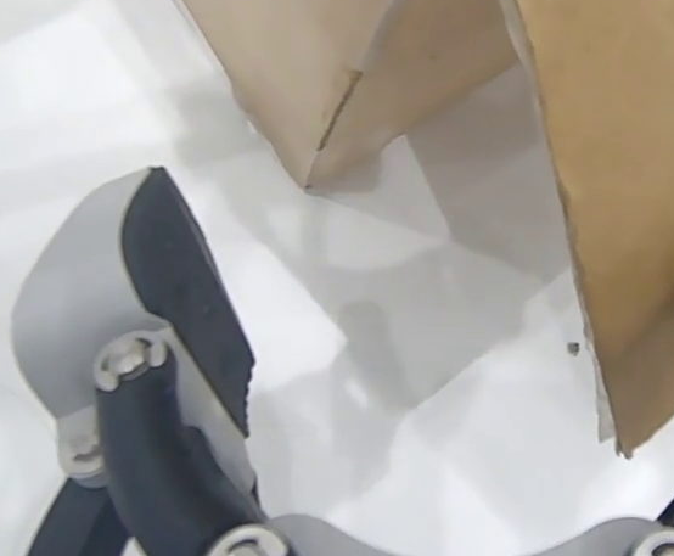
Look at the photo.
Input: What's the z-distance of point x=198, y=336 from the camera?
Output: 107 mm
Input: For this image, determine the depth of point x=481, y=271.
Output: 228 mm
Input: what depth is point x=222, y=378 at
Output: 109 mm
Input: Tell me how far into the scene point x=561, y=423 sits, measured from the camera.
Output: 228 mm
